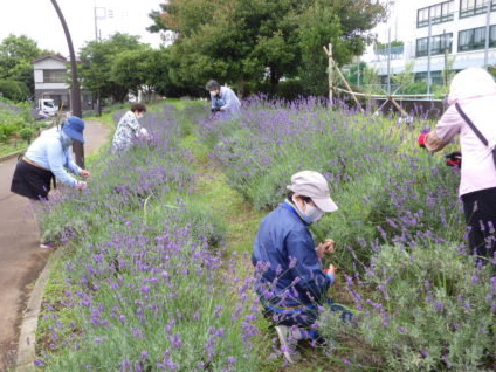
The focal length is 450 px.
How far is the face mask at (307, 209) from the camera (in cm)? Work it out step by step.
Edge pixels: (293, 199), (317, 221)
Actual size ≈ 16.9 cm
Size in the image = √((317 − 293)² + (221 − 199)²) = 33 px
Depth = focal length × actual size ÷ size in the image = 450 × 16.9 ÷ 33 = 230.5 cm
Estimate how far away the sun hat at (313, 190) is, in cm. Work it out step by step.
Edge pixels: (291, 176), (338, 206)
Actual size ≈ 28.9 cm
Size in the image = √((338 − 291)² + (206 − 176)²) = 56 px
Depth = focal length × actual size ÷ size in the image = 450 × 28.9 ÷ 56 = 232.2 cm
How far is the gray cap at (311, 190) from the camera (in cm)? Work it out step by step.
Edge pixels: (290, 177), (338, 207)
Actual size ≈ 29.2 cm
Size in the image = √((338 − 290)² + (207 − 177)²) = 57 px
Depth = focal length × actual size ÷ size in the image = 450 × 29.2 ÷ 57 = 230.5 cm
